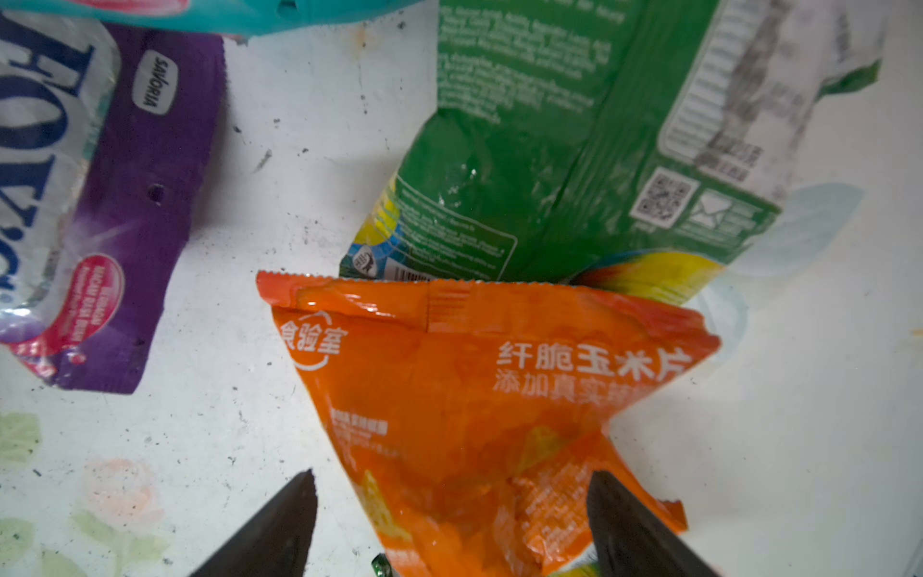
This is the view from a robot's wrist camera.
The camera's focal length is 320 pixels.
If every pixel's y were replaced by height minus y, which side would the purple packet at 94,213 land on, right or left?
[A] right
[B] left
=> B
Would a block dropped immediately to the image-left of the purple packet at 94,213 crowd the space between the purple packet at 94,213 and the orange snack packet at 469,383?
[A] yes
[B] no
=> B
